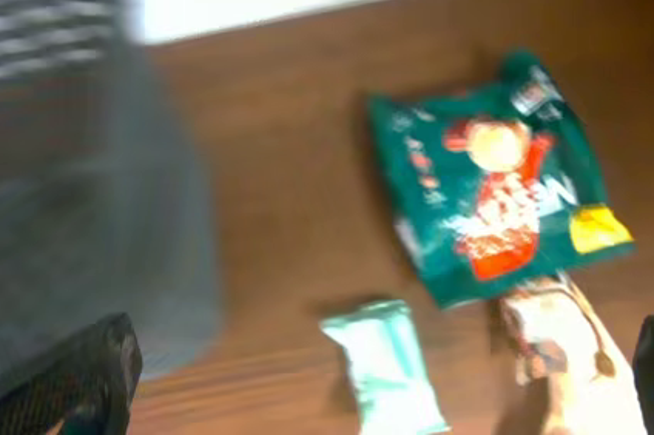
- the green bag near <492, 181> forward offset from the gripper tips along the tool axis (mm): 328
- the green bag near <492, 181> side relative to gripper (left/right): right
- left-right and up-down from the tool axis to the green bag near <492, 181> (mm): right by 92 / down by 137
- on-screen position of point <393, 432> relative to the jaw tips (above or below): below
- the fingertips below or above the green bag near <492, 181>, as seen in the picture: below
